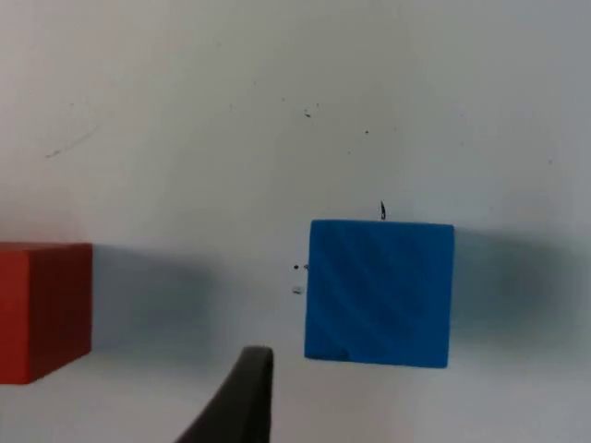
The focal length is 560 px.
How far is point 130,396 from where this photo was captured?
25.4cm

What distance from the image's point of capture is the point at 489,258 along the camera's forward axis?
0.775 feet

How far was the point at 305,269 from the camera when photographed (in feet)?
0.802

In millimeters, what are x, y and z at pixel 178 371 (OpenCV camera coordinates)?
(-51, 60, 251)

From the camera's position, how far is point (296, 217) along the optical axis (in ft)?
0.802

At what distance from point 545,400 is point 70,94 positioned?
24.3 cm

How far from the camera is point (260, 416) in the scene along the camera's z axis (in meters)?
0.090

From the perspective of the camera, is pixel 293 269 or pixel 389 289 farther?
pixel 293 269

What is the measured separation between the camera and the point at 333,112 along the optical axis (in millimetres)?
242

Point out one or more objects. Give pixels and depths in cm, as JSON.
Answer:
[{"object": "blue cube", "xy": [380, 292], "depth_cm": 19.0}, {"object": "red cube", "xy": [41, 311], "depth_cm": 21.5}]

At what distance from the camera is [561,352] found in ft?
0.766

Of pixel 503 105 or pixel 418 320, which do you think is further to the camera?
pixel 503 105

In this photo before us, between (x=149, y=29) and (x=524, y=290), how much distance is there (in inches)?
7.74

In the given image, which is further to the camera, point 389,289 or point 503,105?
point 503,105

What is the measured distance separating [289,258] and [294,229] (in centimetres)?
1.3

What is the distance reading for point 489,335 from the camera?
237 mm

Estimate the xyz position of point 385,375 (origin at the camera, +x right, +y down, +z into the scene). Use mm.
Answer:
(39, 59, 241)
